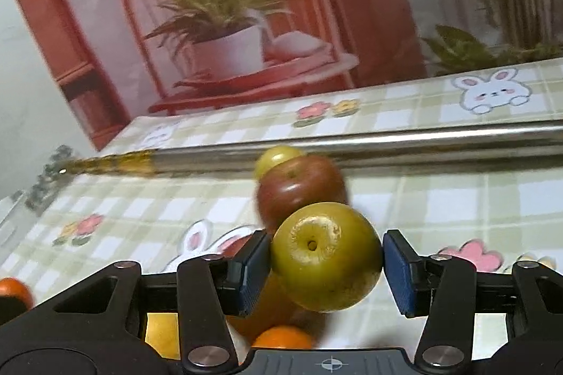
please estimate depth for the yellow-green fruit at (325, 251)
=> Approximately 0.131 meters.
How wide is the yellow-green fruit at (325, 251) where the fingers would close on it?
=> Approximately 0.039 meters.
